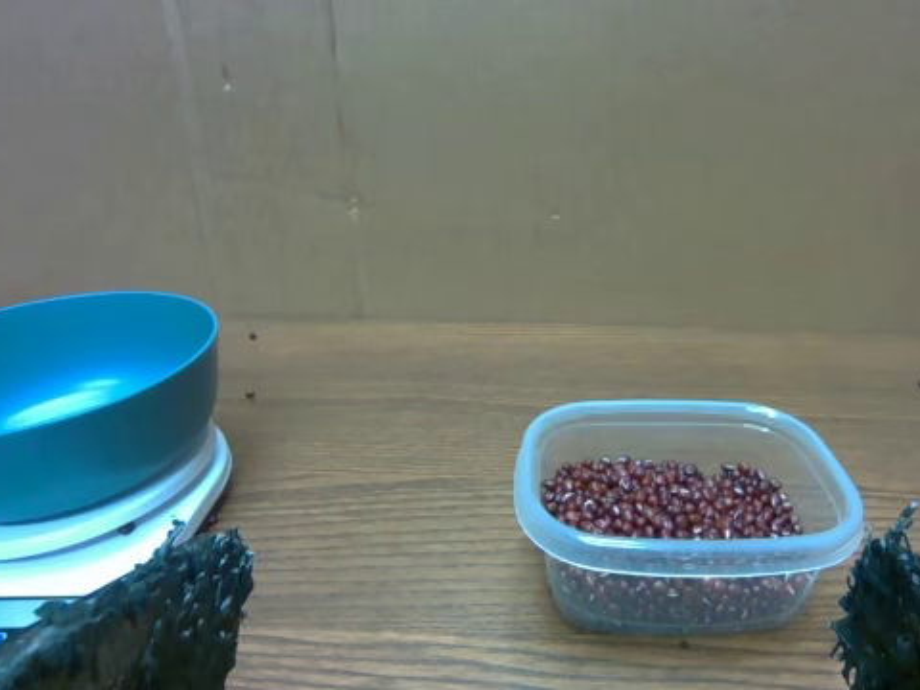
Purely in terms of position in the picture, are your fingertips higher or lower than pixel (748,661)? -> Higher
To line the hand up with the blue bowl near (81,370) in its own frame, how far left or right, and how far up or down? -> 0.306 m to the left / 0.110 m down
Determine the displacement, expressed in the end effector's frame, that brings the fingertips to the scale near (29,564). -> 0.254 m to the left / 0.149 m down / 0.152 m forward
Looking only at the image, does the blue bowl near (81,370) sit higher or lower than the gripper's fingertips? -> Higher
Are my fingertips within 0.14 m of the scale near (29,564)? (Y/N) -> N
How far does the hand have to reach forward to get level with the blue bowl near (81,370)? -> About 0.278 m
